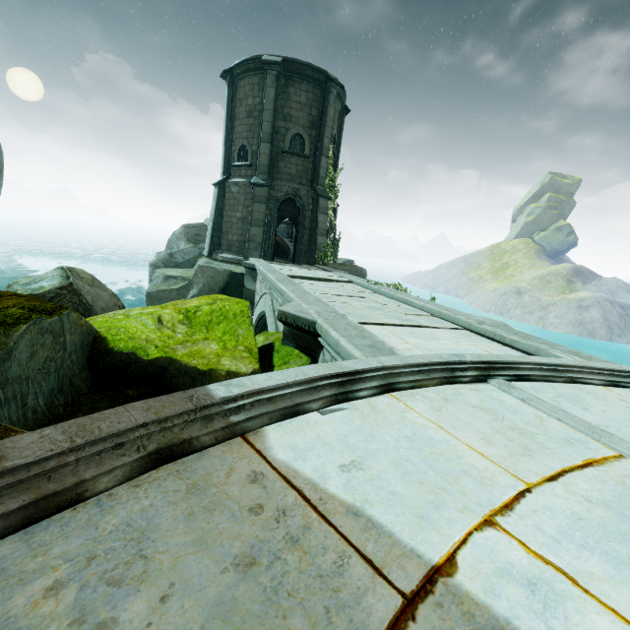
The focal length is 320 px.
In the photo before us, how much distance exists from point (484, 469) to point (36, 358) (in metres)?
3.84

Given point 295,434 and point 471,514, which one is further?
point 295,434

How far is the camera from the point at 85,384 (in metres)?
3.55

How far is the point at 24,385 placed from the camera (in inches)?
108

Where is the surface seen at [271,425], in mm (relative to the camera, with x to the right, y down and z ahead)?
(-310, 784, 2230)

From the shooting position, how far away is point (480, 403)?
9.98 ft

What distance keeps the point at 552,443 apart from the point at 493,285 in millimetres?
56920

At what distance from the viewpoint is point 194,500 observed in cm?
154

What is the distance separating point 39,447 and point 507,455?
281 centimetres

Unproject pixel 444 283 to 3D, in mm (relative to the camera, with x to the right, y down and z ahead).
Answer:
(26711, -6602, 65000)

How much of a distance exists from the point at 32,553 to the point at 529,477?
8.53 ft

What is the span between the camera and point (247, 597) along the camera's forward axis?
1157 millimetres

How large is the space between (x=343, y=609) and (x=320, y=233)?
57.3ft

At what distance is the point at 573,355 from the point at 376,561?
4.98m

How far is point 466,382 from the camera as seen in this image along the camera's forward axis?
3.46 metres

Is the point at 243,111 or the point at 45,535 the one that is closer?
the point at 45,535

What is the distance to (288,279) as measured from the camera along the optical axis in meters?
9.53

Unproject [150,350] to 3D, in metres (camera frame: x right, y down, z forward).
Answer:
(-2.09, 0.45, 3.98)

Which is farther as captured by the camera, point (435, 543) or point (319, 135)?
point (319, 135)

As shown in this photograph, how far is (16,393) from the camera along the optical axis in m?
2.66

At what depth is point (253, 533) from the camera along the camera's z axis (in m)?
1.41

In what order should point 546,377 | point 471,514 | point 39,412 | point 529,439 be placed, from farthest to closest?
point 546,377, point 39,412, point 529,439, point 471,514

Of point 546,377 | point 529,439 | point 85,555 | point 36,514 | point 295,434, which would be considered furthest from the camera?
point 546,377
